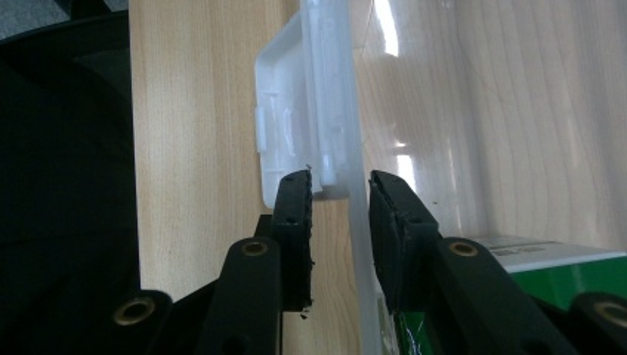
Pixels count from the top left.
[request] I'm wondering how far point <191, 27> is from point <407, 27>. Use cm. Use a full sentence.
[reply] The vector from point <407, 27> to point <191, 27> has a length of 13.3 centimeters.
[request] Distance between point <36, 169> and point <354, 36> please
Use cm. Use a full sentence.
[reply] The actual distance between point <36, 169> and point <354, 36> is close to 24.1 centimeters.
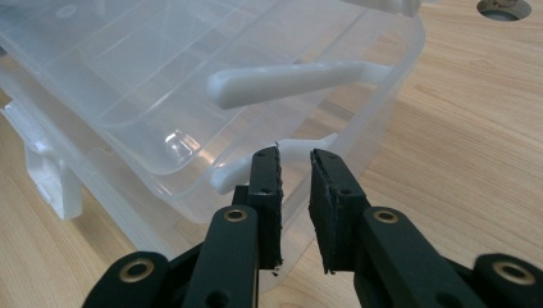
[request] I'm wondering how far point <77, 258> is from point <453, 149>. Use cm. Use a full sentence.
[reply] The vector from point <453, 149> to point <77, 258> has a length of 30.9 centimeters.
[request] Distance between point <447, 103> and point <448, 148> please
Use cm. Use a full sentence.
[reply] The actual distance between point <447, 103> and point <448, 148> is close to 5.0 centimeters.
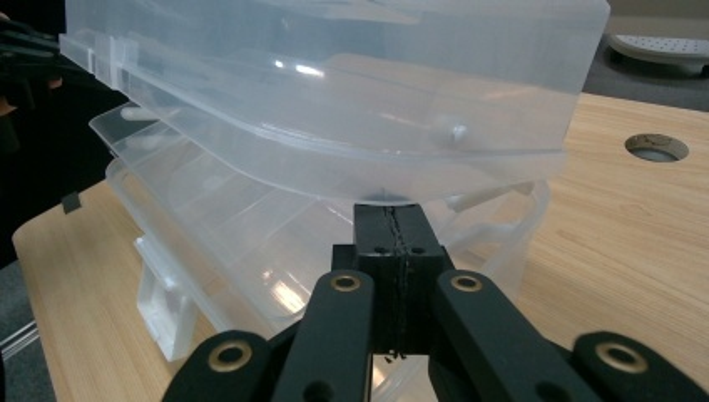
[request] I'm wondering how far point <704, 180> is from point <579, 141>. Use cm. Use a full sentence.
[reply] The vector from point <579, 141> to point <704, 180> has a length of 10.6 centimeters.
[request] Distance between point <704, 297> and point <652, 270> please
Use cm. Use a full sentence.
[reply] The actual distance between point <704, 297> and point <652, 270> is close to 3.0 centimeters.
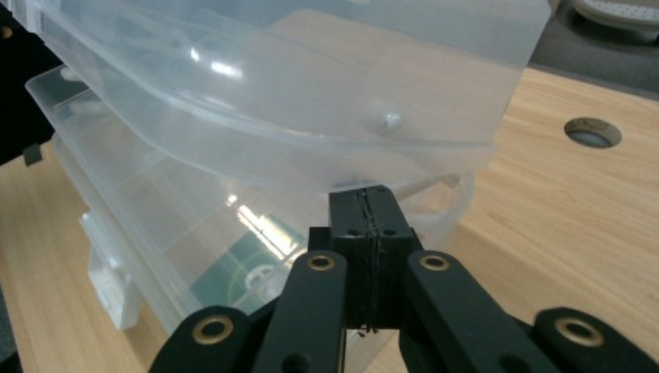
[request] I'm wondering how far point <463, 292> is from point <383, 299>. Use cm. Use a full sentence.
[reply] The vector from point <383, 299> to point <463, 292> has a length of 2.3 centimeters.
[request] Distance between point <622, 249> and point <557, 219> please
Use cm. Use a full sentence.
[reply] The actual distance between point <622, 249> and point <557, 219> is close to 4.7 centimeters.
